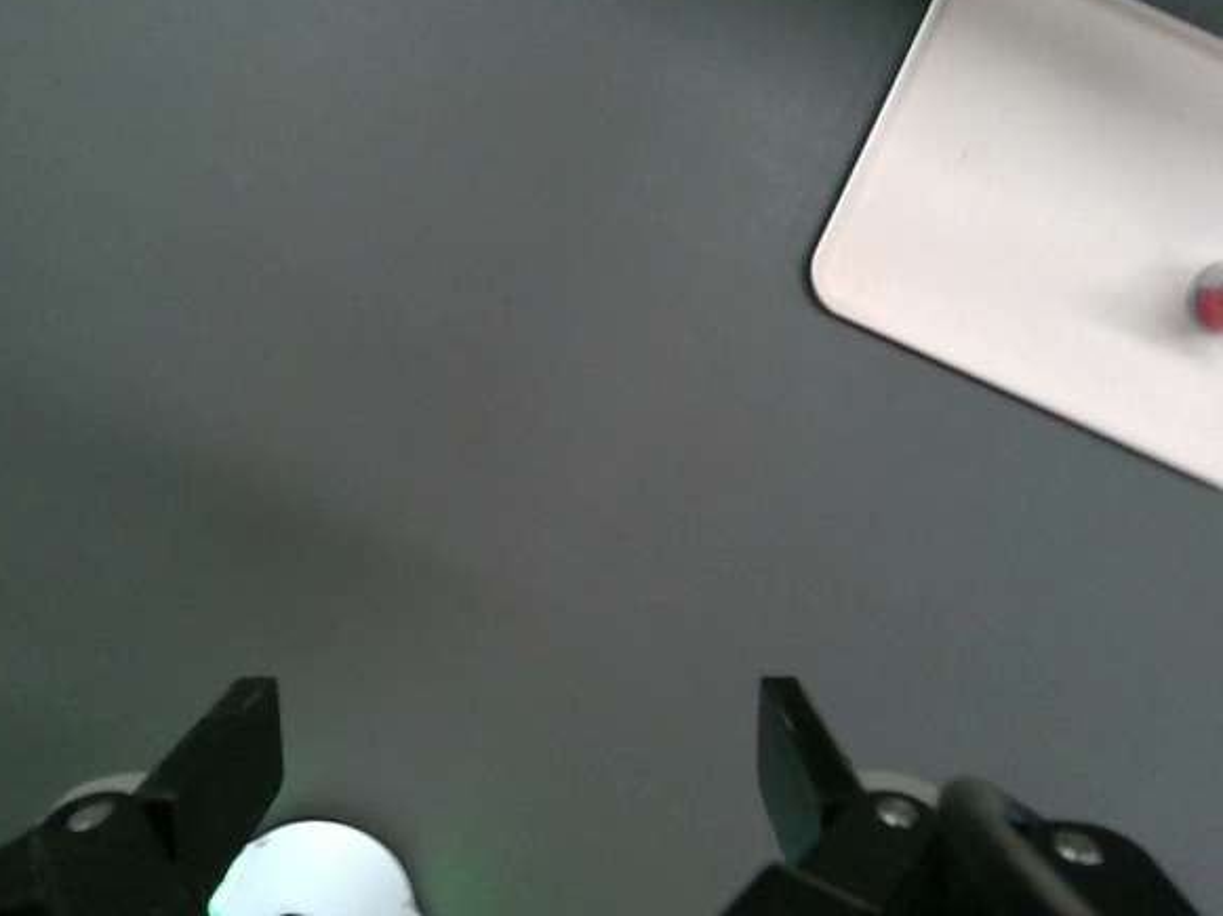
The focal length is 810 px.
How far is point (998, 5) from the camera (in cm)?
53.0
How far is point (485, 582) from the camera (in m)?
0.599
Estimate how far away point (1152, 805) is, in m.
0.620
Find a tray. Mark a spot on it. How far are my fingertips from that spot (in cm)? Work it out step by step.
Where the fingertips would meet: pixel (508, 690), depth ≈ 15.5 cm
Tray: pixel (1013, 222), depth ≈ 55.2 cm
Ahead = object depth - fingertip depth = 55.2 - 15.5 = 39.7 cm
Right of the fingertips ≈ 32.1 cm
Down from the fingertips ≈ -18.3 cm
Total distance = √(ahead² + right² + down²) = √(39.7² + 32.1² + (-18.3)²) = 54.2 cm
